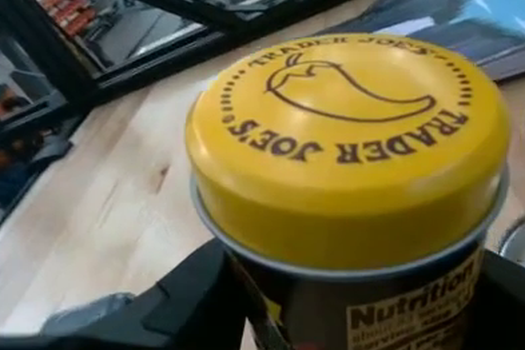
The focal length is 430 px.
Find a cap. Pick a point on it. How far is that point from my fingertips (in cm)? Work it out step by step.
Where the fingertips would meet: at (343, 254), depth ~ 10.9 cm
Cap: at (346, 132), depth ~ 5.4 cm
Ahead = object depth - fingertip depth = 5.4 - 10.9 = -5.5 cm
Right of the fingertips ~ -0.5 cm
Down from the fingertips ~ -2.4 cm
Total distance = sqrt(ahead**2 + right**2 + down**2) = sqrt((-5.5)**2 + (-0.5)**2 + (-2.4)**2) = 6.0 cm
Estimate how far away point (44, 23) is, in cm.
49.7
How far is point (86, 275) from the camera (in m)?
0.273
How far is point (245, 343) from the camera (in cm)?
18.2
